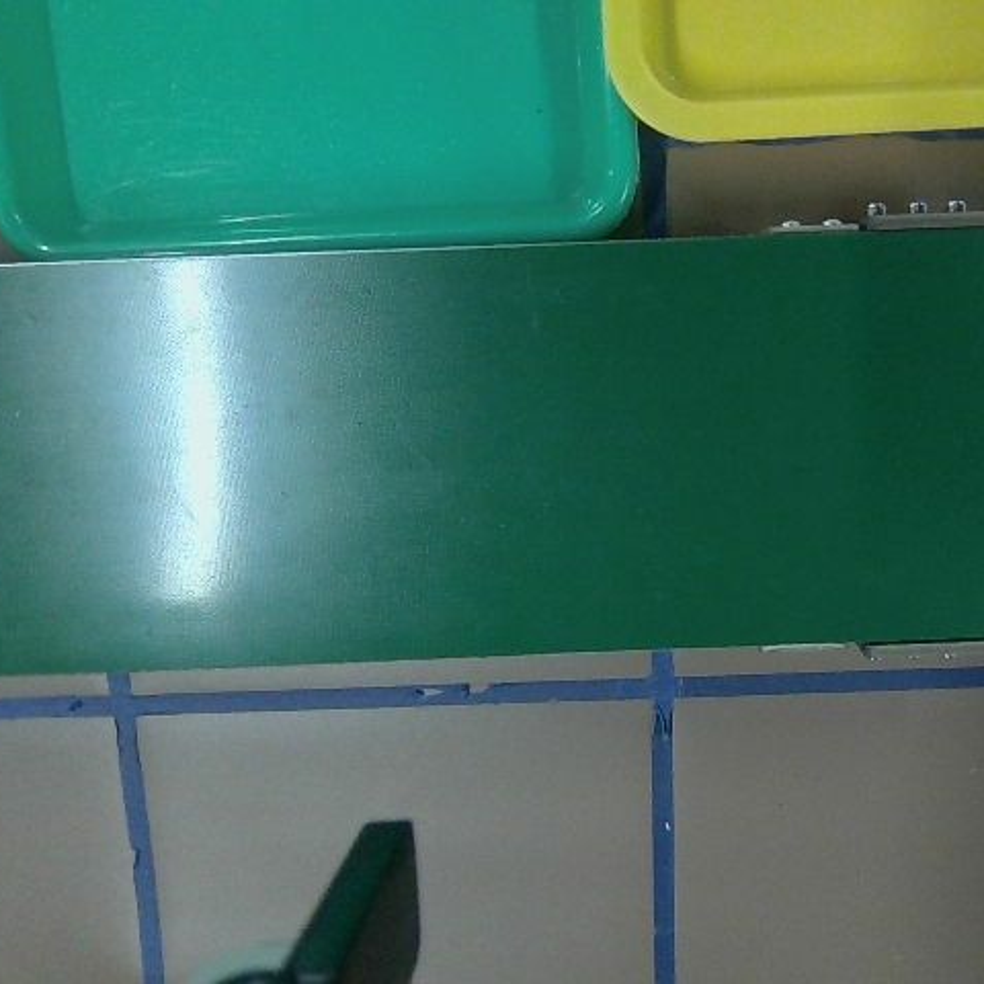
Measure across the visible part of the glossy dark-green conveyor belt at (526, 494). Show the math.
Real span ≈ 14.6 cm
Endpoints: (517, 247), (532, 650)
Apparent span = sqrt((532 - 517)^2 + (650 - 247)^2) = 403 px
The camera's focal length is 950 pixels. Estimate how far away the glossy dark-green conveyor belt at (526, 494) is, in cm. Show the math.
Distance = focal length * real span / apparent span = 950 * 14.6 / 403 = 34.4 cm
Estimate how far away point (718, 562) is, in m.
0.35
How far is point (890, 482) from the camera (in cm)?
34.6
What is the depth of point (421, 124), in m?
0.39
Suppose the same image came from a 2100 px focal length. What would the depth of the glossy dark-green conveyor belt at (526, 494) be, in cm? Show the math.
Distance = focal length * real span / apparent span = 2100 * 14.6 / 403 = 76.1 cm
